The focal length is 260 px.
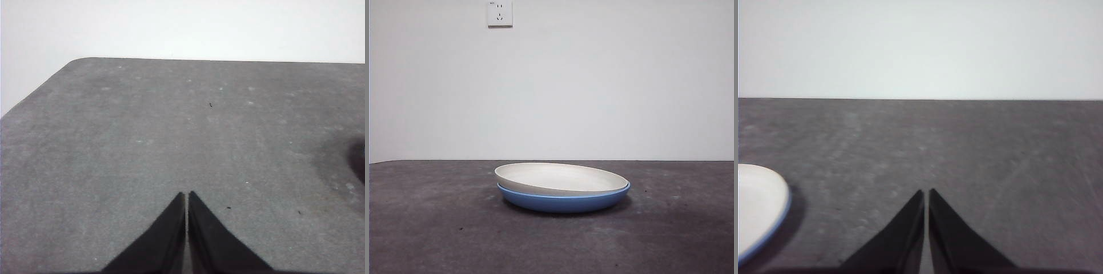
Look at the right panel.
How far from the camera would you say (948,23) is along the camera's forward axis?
635mm

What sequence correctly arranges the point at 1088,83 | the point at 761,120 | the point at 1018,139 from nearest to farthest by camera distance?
the point at 1018,139
the point at 761,120
the point at 1088,83

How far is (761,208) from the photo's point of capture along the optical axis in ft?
1.12

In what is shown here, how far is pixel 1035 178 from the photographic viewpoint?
410 mm

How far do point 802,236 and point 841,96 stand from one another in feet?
1.62

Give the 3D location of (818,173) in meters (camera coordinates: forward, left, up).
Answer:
(0.429, 0.178, -0.063)

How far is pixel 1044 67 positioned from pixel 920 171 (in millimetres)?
463

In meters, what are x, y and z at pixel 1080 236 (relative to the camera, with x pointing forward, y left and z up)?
(0.310, -0.188, -0.120)

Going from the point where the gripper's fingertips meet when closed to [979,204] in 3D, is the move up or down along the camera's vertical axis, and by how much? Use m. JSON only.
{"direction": "down", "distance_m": 0.066}

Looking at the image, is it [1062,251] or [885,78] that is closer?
[1062,251]

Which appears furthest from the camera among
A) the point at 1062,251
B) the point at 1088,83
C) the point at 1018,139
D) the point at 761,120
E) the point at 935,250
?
the point at 1088,83

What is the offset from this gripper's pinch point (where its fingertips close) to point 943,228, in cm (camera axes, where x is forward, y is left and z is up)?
(-3.8, -0.5, -0.1)

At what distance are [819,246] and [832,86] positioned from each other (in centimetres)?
52.2

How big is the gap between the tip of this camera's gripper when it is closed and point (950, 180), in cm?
29.1

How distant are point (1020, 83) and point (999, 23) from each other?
0.17 metres

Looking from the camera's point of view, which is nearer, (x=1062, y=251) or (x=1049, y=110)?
(x=1062, y=251)

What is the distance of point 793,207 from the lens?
14.21 inches

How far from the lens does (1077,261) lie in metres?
0.28

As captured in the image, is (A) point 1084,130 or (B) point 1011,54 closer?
(A) point 1084,130

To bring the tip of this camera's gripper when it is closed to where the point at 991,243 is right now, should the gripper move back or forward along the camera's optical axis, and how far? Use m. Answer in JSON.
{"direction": "forward", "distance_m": 0.179}

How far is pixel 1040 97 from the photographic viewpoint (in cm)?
70.9

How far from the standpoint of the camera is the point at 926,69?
69.0 centimetres

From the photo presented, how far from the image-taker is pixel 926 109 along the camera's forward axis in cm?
67.4

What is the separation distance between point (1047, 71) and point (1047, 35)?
0.09m

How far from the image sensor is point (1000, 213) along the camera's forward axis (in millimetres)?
345

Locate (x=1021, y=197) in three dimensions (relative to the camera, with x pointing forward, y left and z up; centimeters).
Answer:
(37.1, -13.9, -8.8)

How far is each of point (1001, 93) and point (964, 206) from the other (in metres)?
0.44
